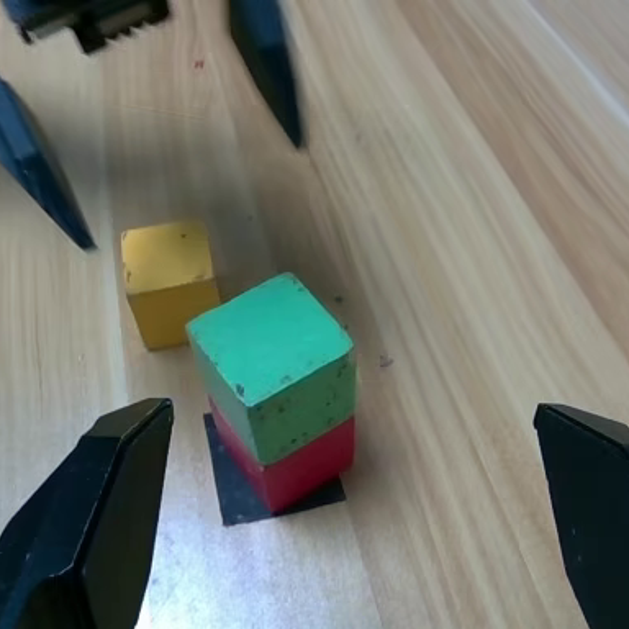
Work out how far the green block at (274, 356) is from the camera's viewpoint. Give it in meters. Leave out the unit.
0.202
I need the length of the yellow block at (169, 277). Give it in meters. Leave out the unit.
0.056
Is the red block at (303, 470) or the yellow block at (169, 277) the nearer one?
red block
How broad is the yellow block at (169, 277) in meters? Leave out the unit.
0.038
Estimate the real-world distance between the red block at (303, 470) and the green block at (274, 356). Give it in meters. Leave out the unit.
0.056
